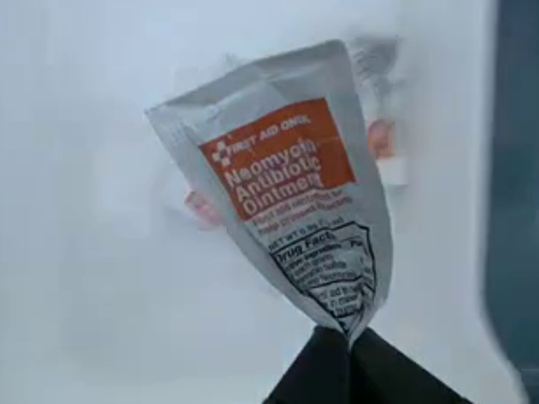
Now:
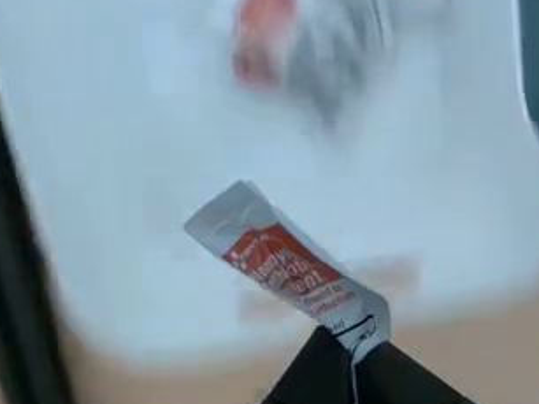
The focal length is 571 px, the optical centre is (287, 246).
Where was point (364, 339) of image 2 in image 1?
on the gripper
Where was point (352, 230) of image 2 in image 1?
hidden
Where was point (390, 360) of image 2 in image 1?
on the gripper
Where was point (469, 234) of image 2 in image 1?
out of view
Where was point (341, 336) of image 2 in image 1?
on the gripper
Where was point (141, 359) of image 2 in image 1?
out of view
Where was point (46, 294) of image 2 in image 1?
out of view
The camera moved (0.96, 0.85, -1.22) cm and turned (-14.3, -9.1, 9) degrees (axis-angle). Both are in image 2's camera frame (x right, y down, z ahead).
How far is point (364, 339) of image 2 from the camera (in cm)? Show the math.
Match in image 1: it moves with the camera, so can't triangulate
Depth ~ 9.6 cm
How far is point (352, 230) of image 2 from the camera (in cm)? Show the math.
Match in image 1: hidden, so can't triangulate
Depth ~ 22.5 cm
